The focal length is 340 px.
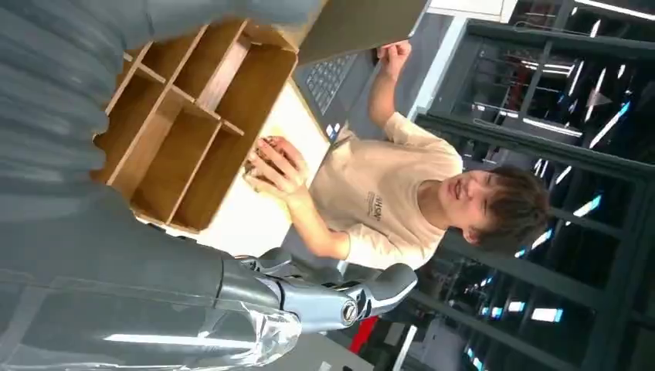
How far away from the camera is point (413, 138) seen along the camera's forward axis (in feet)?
3.26

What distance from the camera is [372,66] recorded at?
747 millimetres

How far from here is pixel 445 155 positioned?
37.12 inches
